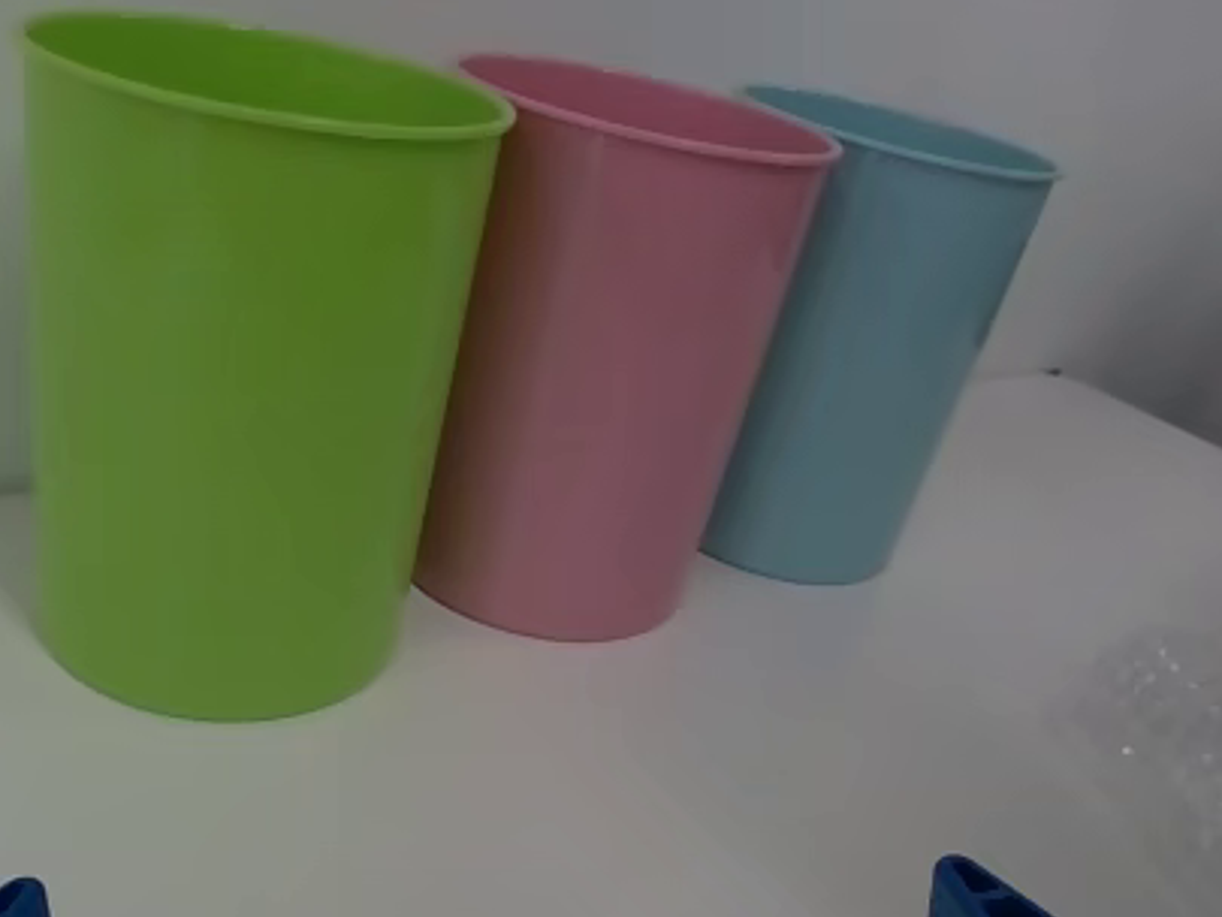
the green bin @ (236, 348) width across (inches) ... 5.4
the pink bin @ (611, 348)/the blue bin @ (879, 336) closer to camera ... pink bin
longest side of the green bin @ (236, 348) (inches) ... 9.9
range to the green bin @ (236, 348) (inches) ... 13.9
